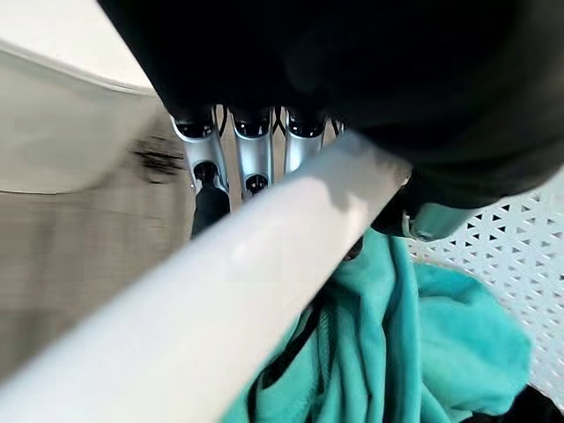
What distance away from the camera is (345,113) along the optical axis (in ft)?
0.234

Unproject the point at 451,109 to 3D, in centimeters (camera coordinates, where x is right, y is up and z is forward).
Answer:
(3.6, 2.6, 6.0)

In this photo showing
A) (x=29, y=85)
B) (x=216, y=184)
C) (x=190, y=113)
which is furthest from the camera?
(x=29, y=85)

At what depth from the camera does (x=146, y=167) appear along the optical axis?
2.629 feet

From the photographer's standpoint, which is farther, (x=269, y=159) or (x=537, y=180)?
(x=269, y=159)

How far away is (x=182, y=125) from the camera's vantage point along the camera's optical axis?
4.11 inches

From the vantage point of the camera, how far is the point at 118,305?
0.062 metres

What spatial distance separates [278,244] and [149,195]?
79.6 centimetres

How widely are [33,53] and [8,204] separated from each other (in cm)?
37.6

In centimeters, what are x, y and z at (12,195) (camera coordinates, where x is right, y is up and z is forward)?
(-60.3, 7.1, 59.9)

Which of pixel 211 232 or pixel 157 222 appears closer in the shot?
pixel 211 232

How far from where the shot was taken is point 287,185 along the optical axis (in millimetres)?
78

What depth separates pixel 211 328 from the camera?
61 millimetres

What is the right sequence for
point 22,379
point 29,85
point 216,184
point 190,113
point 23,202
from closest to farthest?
point 22,379 → point 190,113 → point 216,184 → point 29,85 → point 23,202

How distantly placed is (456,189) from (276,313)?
0.066 metres

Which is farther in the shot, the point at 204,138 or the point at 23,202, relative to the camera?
the point at 23,202

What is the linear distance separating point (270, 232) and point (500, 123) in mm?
57

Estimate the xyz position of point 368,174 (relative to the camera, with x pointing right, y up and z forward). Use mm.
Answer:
(24, 16, 82)

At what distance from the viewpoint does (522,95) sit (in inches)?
2.18

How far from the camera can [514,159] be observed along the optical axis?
6.7 cm

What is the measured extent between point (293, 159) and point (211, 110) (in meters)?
0.036

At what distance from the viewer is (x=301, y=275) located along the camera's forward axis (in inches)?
2.79
